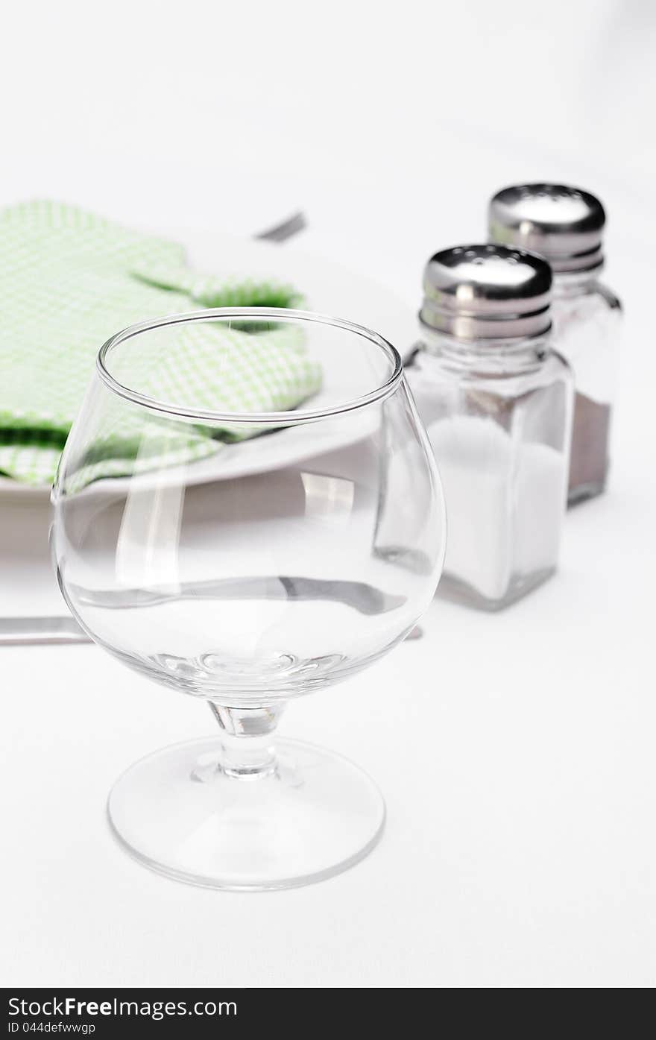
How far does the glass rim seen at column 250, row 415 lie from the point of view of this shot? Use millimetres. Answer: ~464 millimetres
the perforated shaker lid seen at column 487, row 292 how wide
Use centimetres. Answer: ~3.5 centimetres
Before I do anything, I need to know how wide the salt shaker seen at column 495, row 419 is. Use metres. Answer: ~0.041 metres
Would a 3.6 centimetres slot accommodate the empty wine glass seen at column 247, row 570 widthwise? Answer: no
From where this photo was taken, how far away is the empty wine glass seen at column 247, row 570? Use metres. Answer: ~0.504 metres
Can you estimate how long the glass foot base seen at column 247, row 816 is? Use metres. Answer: ~0.067 metres
